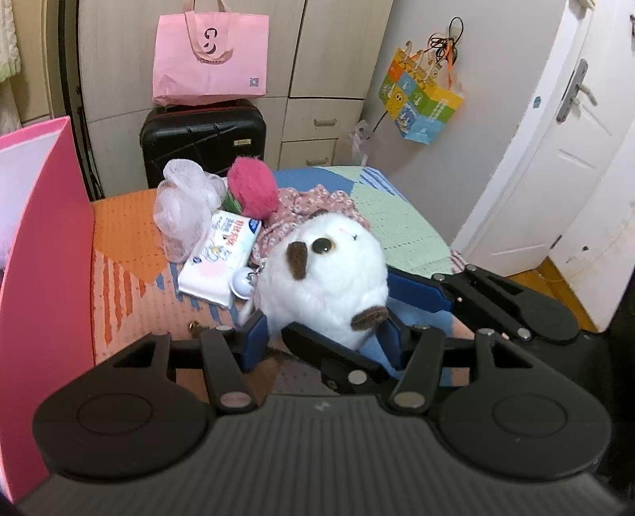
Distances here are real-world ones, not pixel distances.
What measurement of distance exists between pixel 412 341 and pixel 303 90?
1030mm

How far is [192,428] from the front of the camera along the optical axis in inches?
1.89

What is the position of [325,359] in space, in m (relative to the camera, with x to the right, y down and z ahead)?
(0.002, 0.047, 0.116)

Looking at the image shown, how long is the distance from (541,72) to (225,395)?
804mm

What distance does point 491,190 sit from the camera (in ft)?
2.342

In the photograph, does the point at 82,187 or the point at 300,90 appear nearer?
the point at 82,187

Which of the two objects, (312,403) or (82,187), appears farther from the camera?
(82,187)

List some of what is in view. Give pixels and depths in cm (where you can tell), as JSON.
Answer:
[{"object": "pink pompom", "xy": [251, 188], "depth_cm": 22.9}, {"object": "tissue pack", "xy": [222, 254], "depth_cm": 20.7}, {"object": "black suitcase", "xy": [203, 139], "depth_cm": 68.2}, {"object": "white mesh puff", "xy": [187, 203]}, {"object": "pink bag", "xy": [210, 56], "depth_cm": 61.6}, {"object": "floral cloth", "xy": [306, 210]}]

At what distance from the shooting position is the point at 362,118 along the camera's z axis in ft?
3.791

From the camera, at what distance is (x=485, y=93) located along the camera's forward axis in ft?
2.043

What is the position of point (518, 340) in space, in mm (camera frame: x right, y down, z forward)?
(95, 46, 114)

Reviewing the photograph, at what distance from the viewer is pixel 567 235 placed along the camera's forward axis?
117.2 cm

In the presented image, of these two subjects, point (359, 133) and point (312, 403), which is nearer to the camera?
point (312, 403)

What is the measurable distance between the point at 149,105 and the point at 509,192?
1.113 metres

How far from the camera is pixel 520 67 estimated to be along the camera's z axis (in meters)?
0.502

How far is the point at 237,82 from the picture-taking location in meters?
0.677

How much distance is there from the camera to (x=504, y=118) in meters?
0.596

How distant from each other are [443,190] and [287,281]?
2.740 ft
